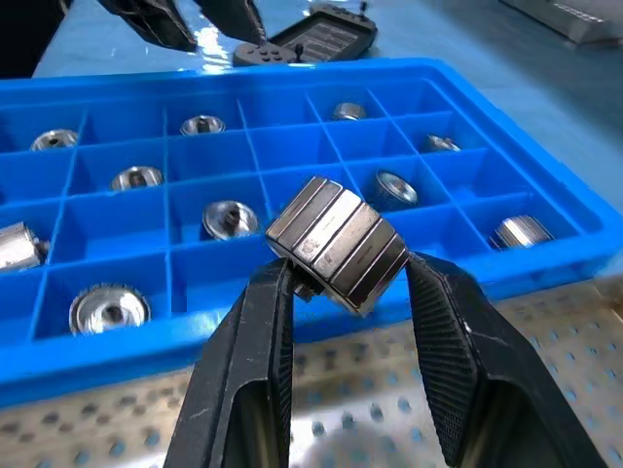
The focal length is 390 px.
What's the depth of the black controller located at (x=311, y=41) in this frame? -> 41.0 centimetres.
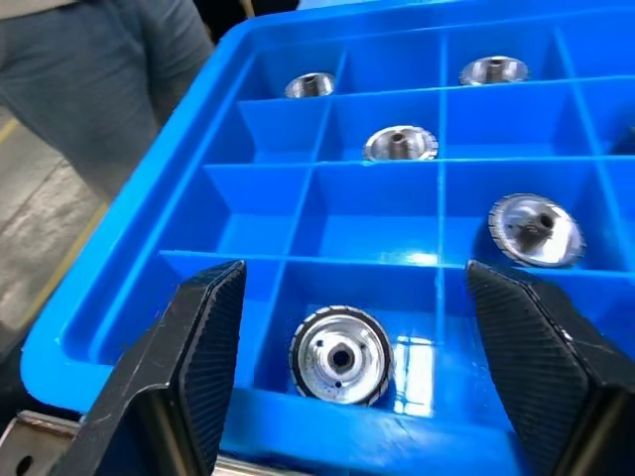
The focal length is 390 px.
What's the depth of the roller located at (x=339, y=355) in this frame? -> 14.0 centimetres.
